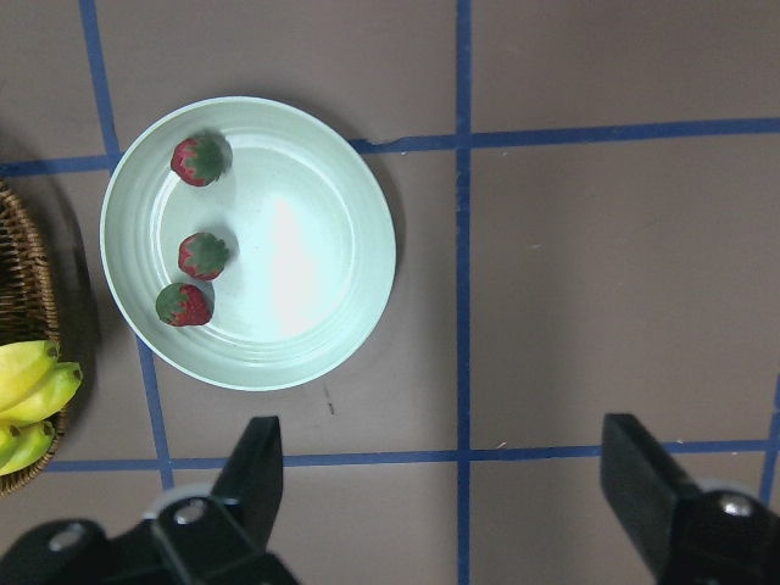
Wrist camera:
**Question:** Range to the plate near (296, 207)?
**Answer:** 39.0 centimeters

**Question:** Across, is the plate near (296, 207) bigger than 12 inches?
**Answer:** no

